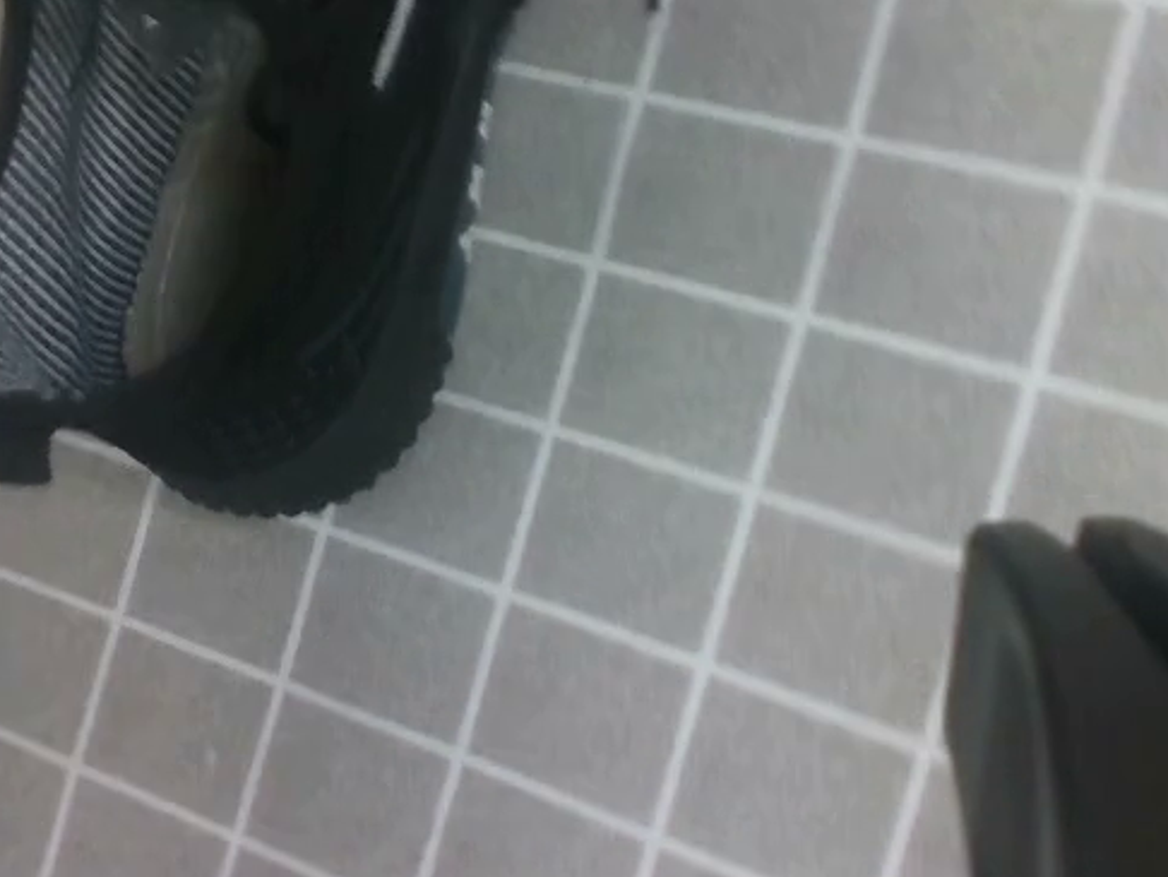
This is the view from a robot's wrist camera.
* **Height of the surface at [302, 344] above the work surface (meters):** 0.044
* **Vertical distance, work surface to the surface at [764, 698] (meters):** 0.000
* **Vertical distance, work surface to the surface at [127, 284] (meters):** 0.048
